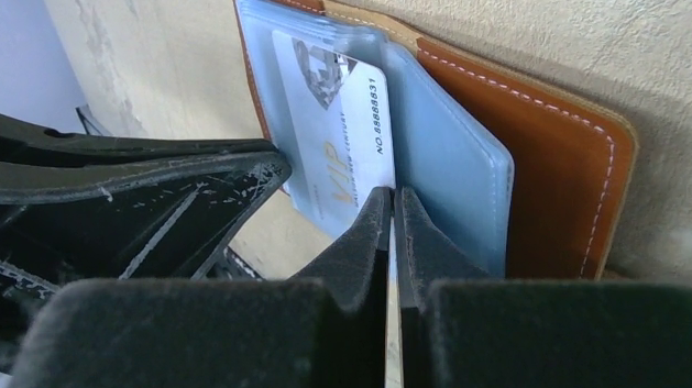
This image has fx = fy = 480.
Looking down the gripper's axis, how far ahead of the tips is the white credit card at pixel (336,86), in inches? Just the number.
1.0

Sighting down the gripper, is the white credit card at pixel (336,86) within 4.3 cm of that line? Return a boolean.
true

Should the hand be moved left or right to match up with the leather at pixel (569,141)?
right

